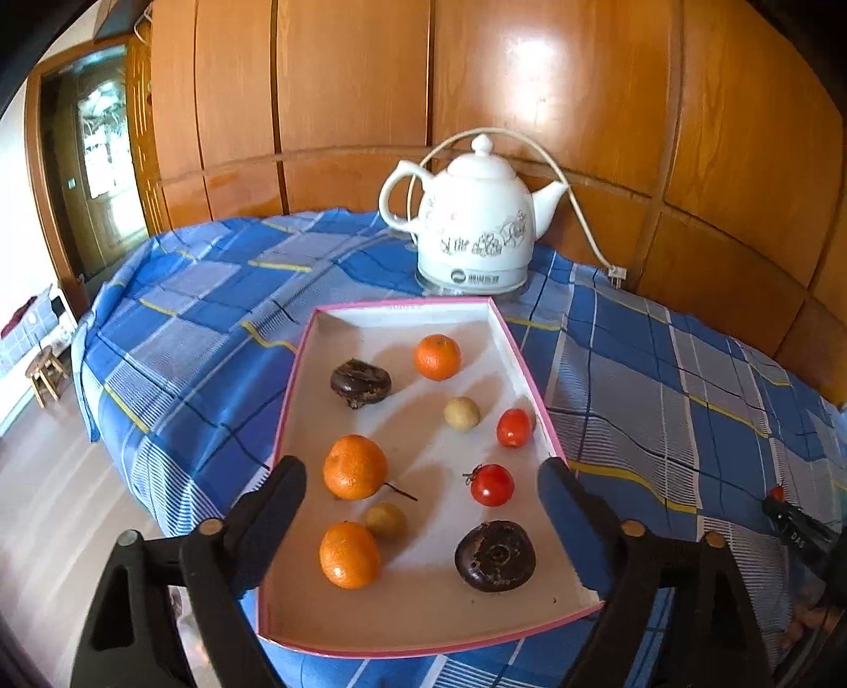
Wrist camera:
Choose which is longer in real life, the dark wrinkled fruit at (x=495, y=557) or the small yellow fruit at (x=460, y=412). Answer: dark wrinkled fruit
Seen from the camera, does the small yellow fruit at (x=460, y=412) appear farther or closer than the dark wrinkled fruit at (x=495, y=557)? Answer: farther
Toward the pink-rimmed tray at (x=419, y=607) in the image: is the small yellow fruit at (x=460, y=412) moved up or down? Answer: down
